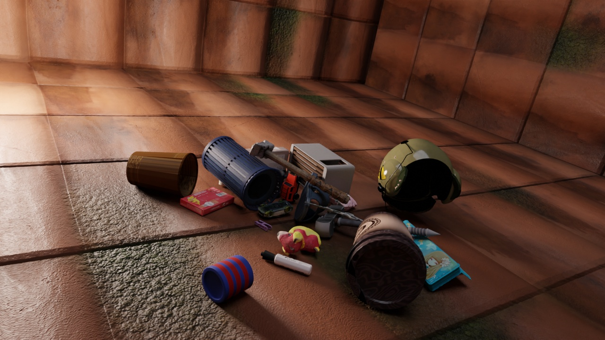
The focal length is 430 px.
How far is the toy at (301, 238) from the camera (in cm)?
109.9
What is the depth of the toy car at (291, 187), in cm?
134.3
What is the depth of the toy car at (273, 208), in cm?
125.4
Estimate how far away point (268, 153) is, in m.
1.213
